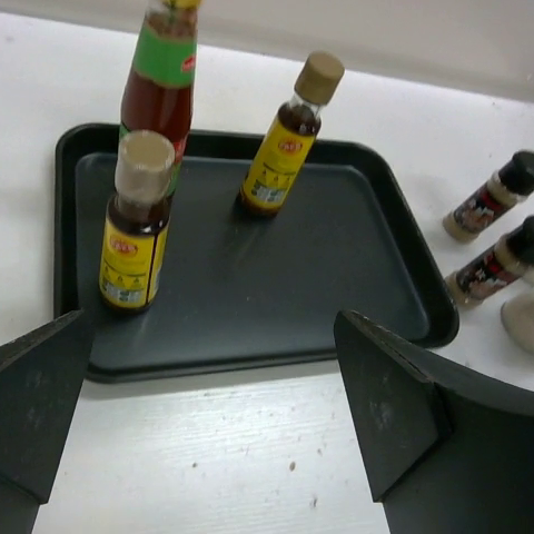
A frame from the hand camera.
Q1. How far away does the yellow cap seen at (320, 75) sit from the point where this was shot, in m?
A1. roughly 0.30 m

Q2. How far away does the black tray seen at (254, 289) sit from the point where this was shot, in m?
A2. roughly 0.37 m

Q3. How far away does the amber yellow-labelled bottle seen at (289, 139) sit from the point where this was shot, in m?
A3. roughly 0.34 m

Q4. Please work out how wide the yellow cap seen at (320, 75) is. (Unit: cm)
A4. roughly 3 cm

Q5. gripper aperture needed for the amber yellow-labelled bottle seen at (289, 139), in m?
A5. roughly 0.04 m

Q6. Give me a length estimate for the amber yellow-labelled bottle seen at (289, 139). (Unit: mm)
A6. roughly 149 mm

